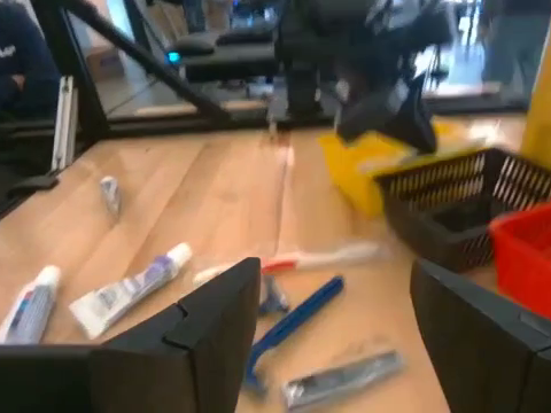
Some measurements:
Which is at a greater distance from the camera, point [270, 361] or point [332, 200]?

point [332, 200]

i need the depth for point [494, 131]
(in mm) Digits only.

529

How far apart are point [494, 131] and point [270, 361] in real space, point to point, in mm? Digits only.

486

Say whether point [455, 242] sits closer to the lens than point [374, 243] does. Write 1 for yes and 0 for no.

1

